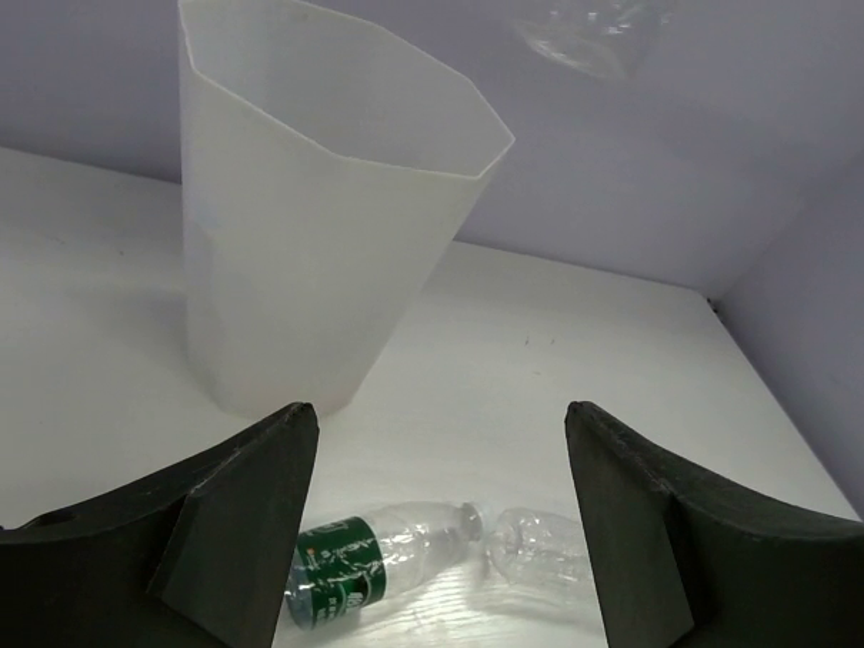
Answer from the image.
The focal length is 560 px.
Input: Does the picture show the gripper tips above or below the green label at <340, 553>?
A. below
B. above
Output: B
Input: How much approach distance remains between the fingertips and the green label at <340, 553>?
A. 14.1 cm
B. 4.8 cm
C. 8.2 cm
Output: B
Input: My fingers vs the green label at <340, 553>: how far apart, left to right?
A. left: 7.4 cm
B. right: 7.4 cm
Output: A
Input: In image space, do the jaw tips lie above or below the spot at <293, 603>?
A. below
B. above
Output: B
